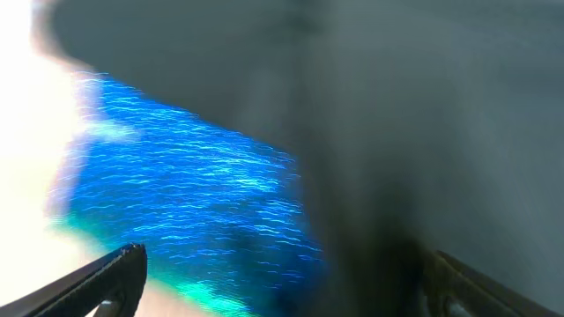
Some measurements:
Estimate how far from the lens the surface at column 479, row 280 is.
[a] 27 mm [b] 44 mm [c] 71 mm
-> [c]
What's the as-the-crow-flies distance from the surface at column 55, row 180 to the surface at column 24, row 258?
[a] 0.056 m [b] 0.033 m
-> [a]
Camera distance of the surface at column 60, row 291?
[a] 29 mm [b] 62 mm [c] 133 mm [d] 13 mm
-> [b]
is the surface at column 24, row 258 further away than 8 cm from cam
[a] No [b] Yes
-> [b]
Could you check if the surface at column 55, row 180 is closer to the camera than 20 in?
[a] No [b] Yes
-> [b]
